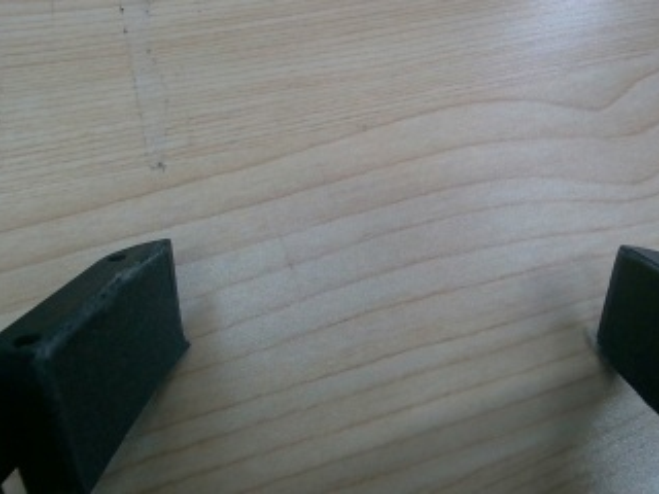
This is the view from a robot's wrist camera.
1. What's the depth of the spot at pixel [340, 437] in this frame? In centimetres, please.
Estimated at 9.1 cm.
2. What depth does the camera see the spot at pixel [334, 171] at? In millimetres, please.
I'd say 118 mm.
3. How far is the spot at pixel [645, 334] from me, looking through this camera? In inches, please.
The camera is 3.0 in from the spot at pixel [645, 334].
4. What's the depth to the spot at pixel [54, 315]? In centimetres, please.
Looks like 6.2 cm.
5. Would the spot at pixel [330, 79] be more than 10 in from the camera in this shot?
No
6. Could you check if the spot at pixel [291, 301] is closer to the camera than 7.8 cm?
No
